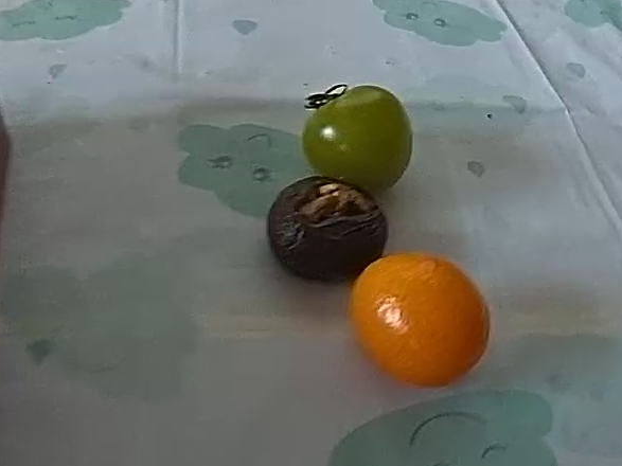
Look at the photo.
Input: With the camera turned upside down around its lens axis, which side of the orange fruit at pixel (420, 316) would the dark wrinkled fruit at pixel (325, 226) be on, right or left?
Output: Right
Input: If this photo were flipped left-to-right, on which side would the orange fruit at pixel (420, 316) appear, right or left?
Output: Left
